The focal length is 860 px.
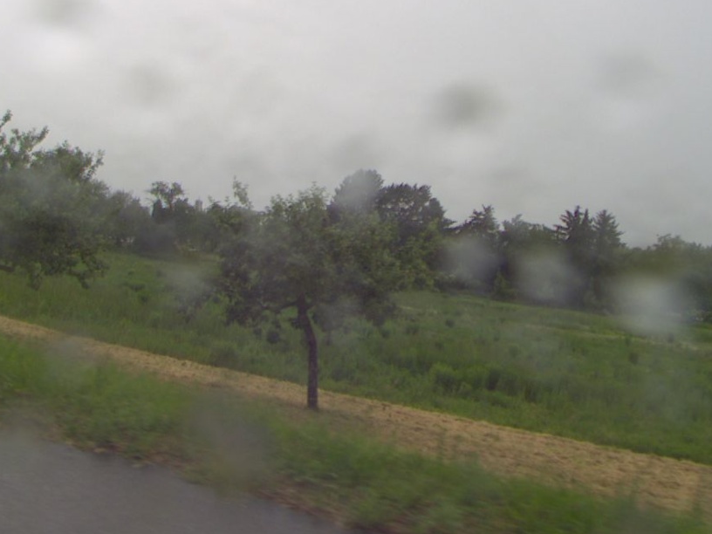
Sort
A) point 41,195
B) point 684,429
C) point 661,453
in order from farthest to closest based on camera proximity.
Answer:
1. point 684,429
2. point 661,453
3. point 41,195

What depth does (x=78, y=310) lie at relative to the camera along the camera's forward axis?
38617mm

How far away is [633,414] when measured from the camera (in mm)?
30506

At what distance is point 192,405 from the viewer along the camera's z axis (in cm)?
1631

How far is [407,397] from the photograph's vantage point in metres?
31.0

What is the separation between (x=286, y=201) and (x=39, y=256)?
8440 millimetres

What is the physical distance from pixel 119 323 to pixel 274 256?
70.7ft

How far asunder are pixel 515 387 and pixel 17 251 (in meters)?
19.0

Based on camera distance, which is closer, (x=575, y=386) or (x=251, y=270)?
(x=251, y=270)

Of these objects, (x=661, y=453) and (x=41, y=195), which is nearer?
(x=41, y=195)

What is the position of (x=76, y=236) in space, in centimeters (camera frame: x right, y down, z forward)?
(-788, -84, 2352)

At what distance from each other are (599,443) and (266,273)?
47.1ft

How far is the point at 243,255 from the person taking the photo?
61.2 ft

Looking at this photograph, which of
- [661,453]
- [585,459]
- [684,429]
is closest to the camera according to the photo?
[585,459]

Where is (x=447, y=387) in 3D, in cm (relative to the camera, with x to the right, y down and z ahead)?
(336, 440, 3324)

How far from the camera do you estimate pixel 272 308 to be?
61.9 ft

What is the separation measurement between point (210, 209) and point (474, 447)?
772 cm

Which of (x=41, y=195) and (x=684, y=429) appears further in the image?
(x=684, y=429)

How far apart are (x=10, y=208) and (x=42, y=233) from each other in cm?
151

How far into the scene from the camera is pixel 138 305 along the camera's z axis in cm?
3893

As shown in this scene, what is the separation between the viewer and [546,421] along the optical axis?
2965cm

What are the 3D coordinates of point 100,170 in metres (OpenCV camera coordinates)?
(-7.22, -2.61, 23.65)

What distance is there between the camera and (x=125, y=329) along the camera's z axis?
36.2 m
